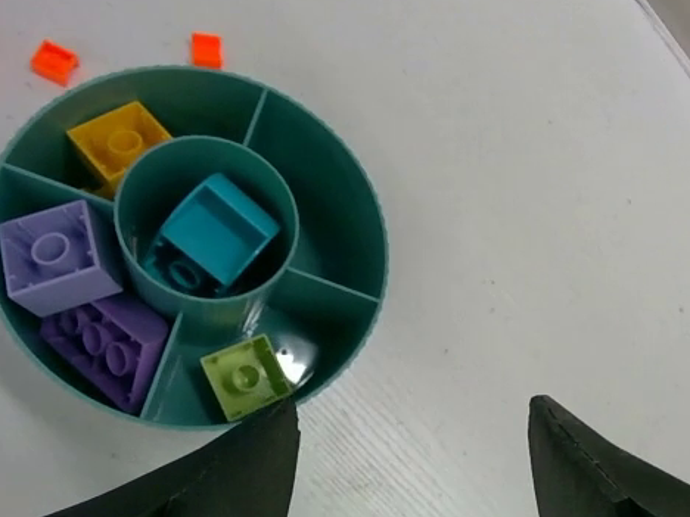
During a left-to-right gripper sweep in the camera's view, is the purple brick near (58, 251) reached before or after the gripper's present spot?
before

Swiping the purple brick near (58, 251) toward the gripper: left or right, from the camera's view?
right

